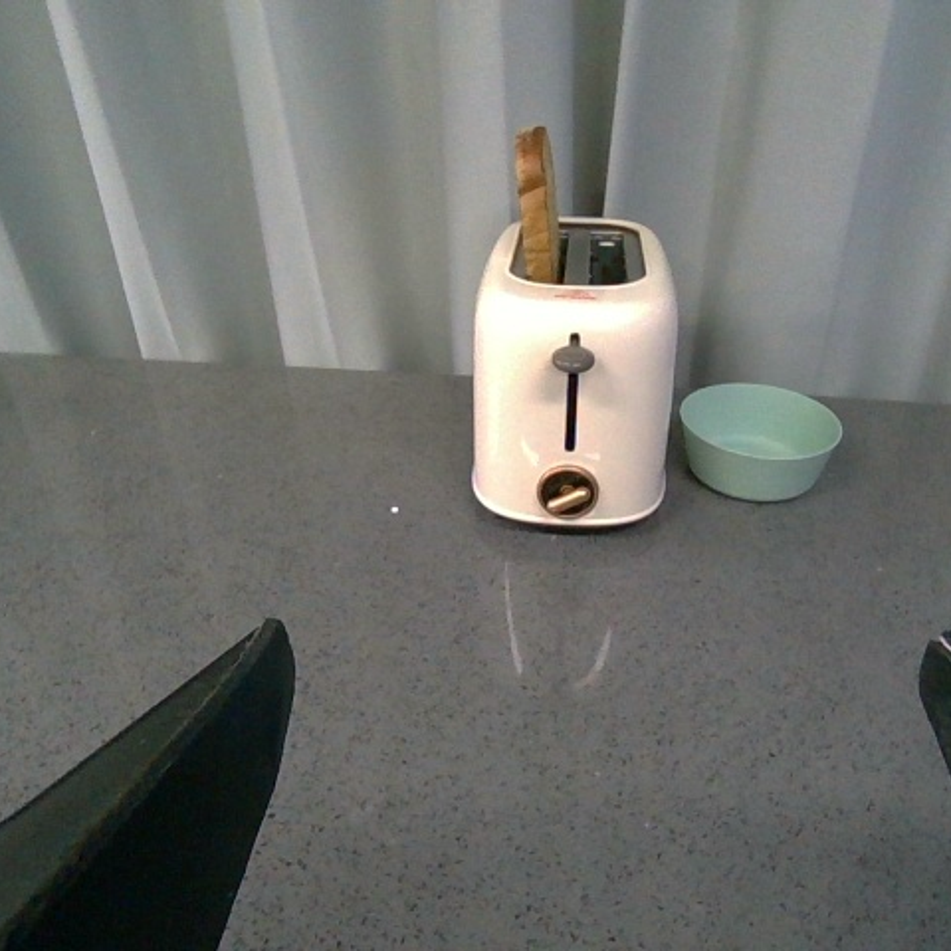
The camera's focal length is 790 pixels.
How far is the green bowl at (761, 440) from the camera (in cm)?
60.2
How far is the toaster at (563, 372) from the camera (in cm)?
48.8
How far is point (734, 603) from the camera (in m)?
0.488
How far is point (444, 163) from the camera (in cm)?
66.7
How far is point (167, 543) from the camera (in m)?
0.534
